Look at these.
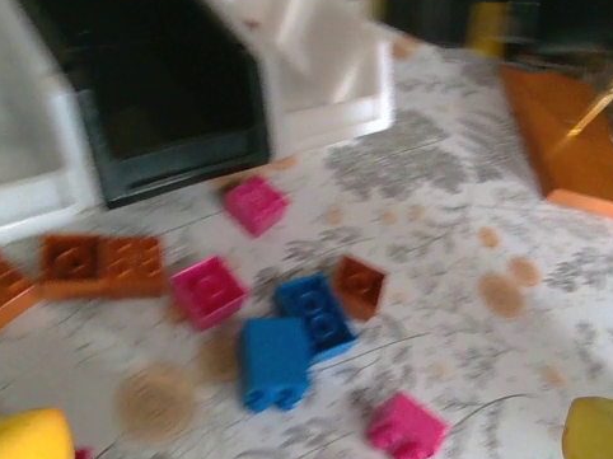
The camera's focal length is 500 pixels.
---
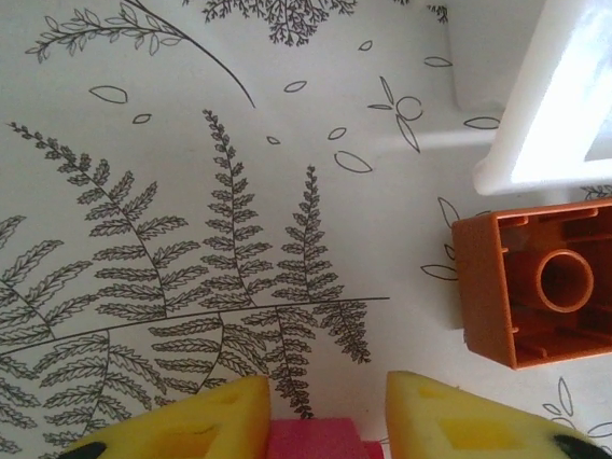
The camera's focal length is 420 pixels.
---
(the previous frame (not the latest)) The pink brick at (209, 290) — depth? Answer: Approx. 0.280 meters
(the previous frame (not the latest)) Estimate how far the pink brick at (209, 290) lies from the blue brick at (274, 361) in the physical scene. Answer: Approx. 0.058 meters
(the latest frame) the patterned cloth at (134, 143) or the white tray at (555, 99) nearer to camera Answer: The white tray
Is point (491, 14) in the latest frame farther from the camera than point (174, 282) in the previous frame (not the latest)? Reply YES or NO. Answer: NO
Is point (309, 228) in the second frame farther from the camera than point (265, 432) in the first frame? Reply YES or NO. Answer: NO
